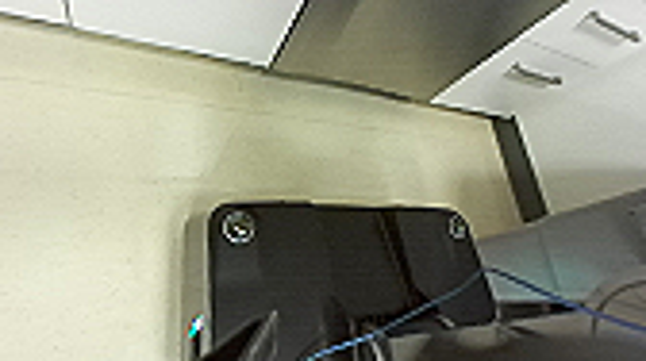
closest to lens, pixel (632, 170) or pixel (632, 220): pixel (632, 220)
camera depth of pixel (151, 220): 0.812 m
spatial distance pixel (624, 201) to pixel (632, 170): 0.534 m
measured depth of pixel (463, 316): 0.758 m
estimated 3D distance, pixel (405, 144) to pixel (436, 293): 0.664 m
